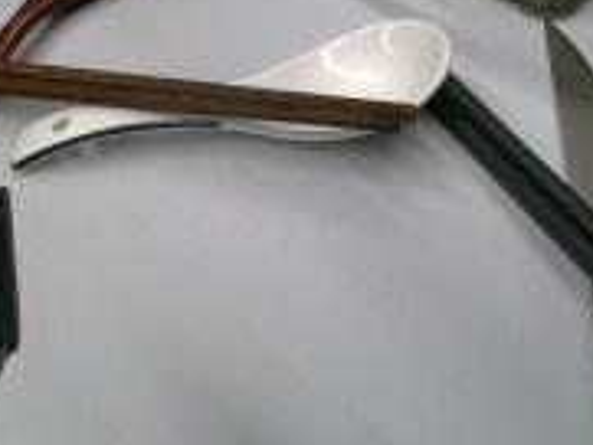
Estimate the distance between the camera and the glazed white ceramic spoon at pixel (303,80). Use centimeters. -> 21.0
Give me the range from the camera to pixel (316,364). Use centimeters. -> 16.6
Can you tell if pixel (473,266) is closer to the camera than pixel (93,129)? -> Yes.
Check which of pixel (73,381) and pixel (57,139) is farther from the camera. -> pixel (57,139)
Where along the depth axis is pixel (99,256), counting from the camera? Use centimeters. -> 19.2
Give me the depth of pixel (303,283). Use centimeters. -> 18.0
